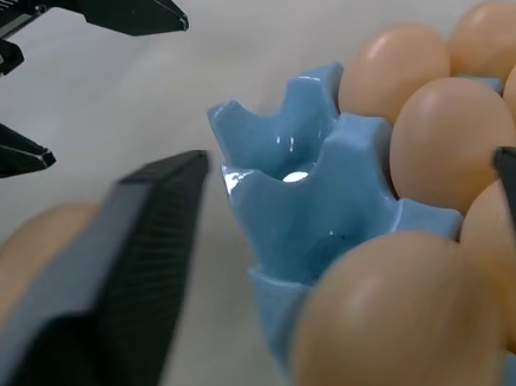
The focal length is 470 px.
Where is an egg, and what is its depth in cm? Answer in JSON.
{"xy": [407, 57], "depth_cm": 17.4}
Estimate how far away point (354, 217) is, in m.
0.156
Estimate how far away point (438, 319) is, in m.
0.088
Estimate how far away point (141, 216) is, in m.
0.067
